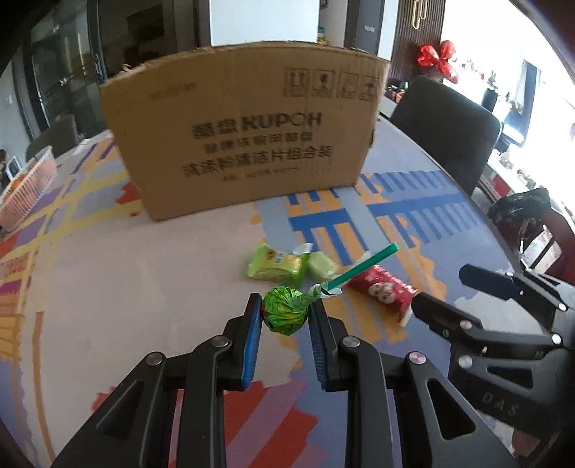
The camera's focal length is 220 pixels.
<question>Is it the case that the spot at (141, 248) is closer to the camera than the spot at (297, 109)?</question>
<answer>No</answer>
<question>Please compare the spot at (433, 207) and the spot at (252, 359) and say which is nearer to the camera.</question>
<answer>spot at (252, 359)</answer>
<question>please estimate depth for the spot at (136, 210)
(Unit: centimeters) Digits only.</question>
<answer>21.6</answer>
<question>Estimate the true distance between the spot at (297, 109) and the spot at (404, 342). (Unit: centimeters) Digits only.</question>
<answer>19.8</answer>
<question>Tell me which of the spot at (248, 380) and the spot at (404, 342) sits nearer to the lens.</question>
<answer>spot at (248, 380)</answer>
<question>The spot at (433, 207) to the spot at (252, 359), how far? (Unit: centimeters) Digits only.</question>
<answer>26.8</answer>
